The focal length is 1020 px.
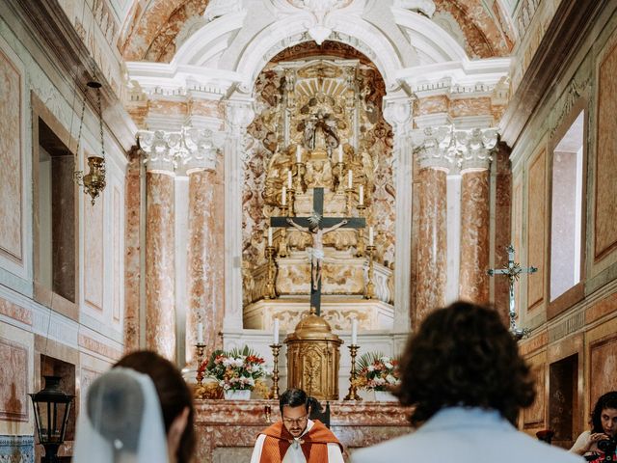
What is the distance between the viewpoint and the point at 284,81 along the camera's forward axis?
16.1 metres

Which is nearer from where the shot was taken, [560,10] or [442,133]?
[560,10]

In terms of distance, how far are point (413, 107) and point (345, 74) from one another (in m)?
2.11

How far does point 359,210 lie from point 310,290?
86.7 inches

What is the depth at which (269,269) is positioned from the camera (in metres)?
14.7

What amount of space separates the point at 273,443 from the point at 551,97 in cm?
546

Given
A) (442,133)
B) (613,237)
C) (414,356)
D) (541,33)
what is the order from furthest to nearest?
(442,133)
(541,33)
(613,237)
(414,356)

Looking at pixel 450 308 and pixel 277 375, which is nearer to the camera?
pixel 450 308

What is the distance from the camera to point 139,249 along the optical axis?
14.0 meters

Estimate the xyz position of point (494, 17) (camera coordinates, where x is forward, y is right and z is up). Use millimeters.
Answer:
(14008, 2553, 2937)

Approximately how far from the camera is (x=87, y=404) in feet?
8.75

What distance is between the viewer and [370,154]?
15930mm

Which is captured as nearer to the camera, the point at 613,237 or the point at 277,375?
the point at 613,237

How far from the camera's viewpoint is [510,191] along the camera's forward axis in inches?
542

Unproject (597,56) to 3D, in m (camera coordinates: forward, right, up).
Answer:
(9.02, 2.56, 1.55)

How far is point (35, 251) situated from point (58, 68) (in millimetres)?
2080

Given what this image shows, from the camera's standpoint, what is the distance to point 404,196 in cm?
1429

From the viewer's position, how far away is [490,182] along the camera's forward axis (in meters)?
13.8

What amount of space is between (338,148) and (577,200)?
5476mm

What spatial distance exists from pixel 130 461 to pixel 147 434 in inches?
4.1

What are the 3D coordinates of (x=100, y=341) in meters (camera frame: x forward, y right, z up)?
(12.37, -2.52, -1.34)

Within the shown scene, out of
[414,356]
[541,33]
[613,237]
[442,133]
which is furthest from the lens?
[442,133]

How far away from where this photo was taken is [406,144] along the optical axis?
564 inches
